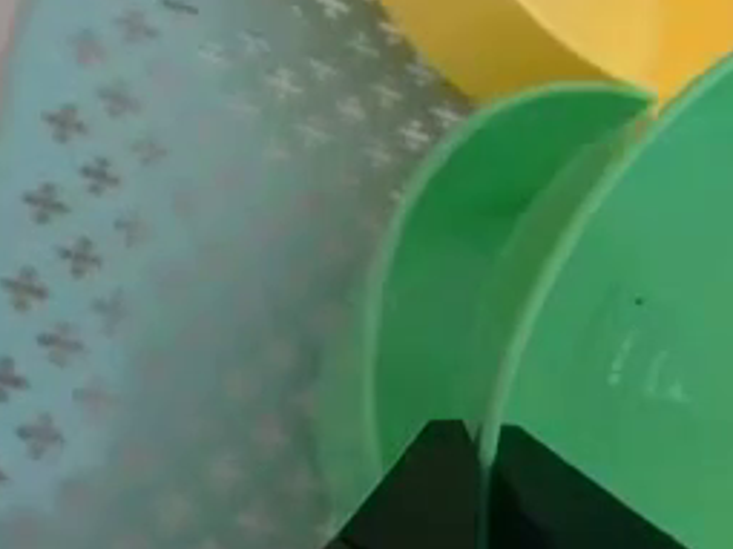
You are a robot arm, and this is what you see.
> Need depth of the pale green perforated mat at pixel (125, 268) from the camera. Measure in inches. A rough figure will do. Answer in a sentence.
The distance from the camera to the pale green perforated mat at pixel (125, 268) is 7 in.
> Need depth of the point at (237, 133) from the camera. Measure in inches. A rough figure will do. Answer in a sentence.
The distance from the camera to the point at (237, 133) is 7 in.
> Need depth of the point at (53, 191) from the camera. Measure in inches. A rough figure will do. Answer in a sentence.
The distance from the camera to the point at (53, 191) is 7 in.
> Need depth of the point at (58, 53) from the camera. Measure in inches. A rough figure will do. Answer in a sentence.
The distance from the camera to the point at (58, 53) is 7 in.
> Need depth of the point at (205, 533) from the camera. Measure in inches. A rough figure will do. Answer in a sentence.
The distance from the camera to the point at (205, 533) is 6 in.
> Need depth of the point at (228, 389) from the camera. Measure in inches. A rough figure will do. Answer in a sentence.
The distance from the camera to the point at (228, 389) is 7 in.
